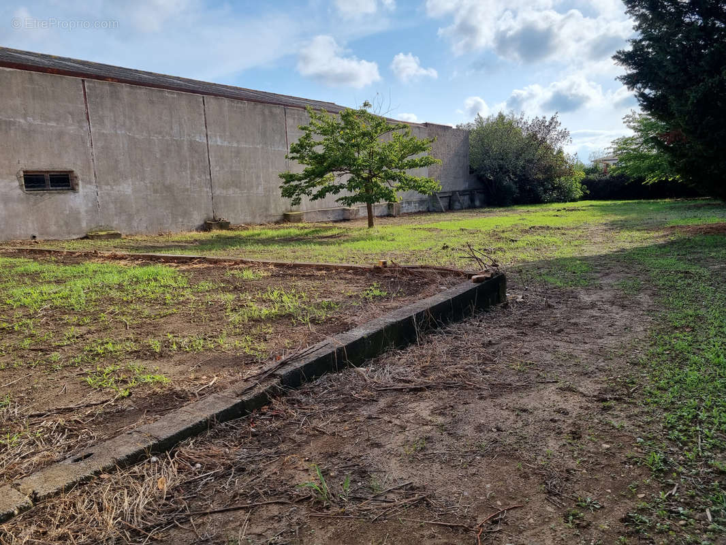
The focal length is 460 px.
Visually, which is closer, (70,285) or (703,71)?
(70,285)

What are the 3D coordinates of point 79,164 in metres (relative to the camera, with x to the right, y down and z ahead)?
(-6.78, -2.58, 11.12)

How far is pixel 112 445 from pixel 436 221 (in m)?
15.3

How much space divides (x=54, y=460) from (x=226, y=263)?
16.5ft

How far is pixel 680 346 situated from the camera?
10.4 feet

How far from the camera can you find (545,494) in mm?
1772

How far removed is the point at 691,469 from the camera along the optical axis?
1.86 m

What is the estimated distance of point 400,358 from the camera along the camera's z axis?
10.8ft

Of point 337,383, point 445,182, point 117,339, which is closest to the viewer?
point 337,383

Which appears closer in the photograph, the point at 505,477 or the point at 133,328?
the point at 505,477

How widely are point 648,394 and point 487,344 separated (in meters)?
1.18

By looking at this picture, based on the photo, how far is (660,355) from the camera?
3074mm

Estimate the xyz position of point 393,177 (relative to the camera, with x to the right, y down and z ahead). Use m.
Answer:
(0.80, -2.46, 12.06)

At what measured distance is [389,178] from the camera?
12086 millimetres

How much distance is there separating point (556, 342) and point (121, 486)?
9.65 ft

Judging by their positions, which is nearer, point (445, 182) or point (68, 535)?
point (68, 535)

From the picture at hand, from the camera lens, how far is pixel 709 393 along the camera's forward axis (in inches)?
96.7

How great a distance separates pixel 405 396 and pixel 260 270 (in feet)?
13.3

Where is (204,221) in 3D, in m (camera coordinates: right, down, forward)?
(-4.76, -1.55, 13.99)

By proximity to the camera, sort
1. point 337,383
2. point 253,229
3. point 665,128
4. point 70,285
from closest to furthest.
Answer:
point 337,383 < point 70,285 < point 665,128 < point 253,229

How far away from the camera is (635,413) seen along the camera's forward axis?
2.33m

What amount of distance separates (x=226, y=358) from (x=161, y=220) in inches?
437

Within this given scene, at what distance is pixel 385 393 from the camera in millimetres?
2732
